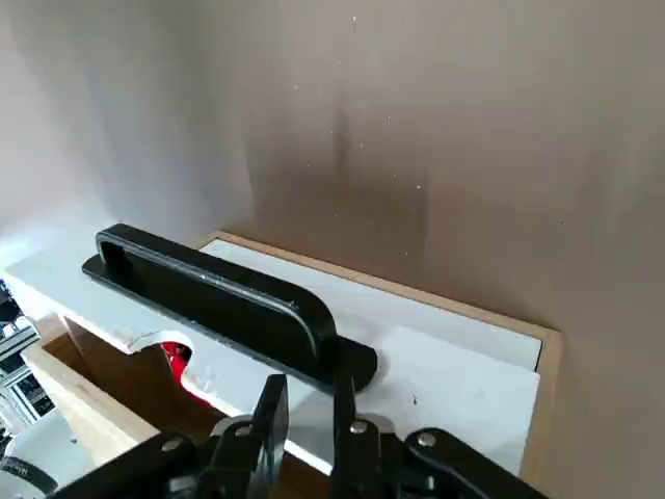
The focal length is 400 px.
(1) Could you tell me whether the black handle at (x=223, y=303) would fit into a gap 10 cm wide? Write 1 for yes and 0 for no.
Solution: 1
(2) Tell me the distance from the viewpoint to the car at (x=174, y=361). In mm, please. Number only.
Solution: 255
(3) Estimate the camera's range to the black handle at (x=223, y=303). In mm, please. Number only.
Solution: 217
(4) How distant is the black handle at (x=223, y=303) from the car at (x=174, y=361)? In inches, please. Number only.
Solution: 2.8
